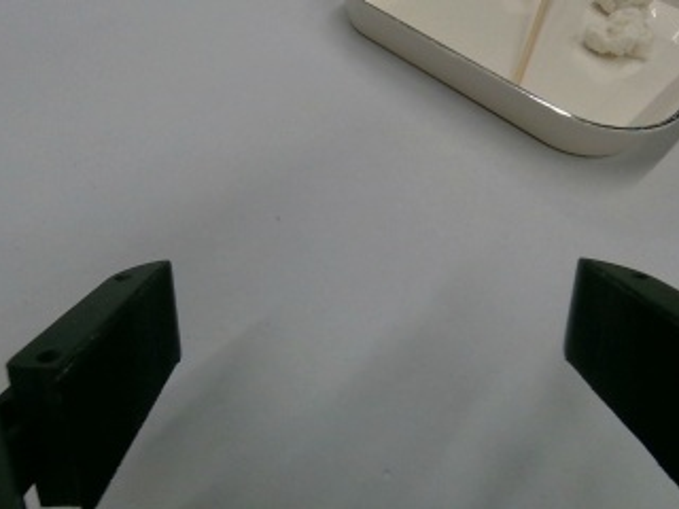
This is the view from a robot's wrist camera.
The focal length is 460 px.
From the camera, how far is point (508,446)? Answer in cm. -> approximately 10.9 cm
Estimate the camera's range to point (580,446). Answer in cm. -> approximately 11.0 cm
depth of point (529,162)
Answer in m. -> approximately 0.165 m
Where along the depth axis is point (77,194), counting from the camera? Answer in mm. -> approximately 142 mm
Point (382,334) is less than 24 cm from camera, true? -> yes
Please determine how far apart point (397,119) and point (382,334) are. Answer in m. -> approximately 0.088 m
